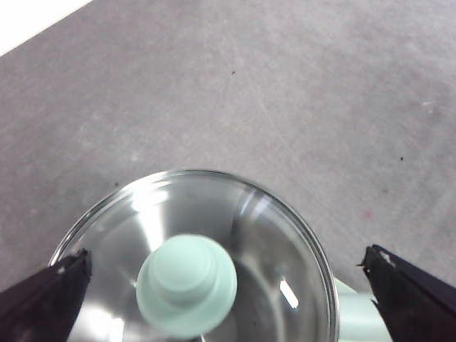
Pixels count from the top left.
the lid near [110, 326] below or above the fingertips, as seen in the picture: Below
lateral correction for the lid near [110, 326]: Left
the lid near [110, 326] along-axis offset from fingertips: 2.1 inches
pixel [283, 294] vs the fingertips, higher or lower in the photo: Lower
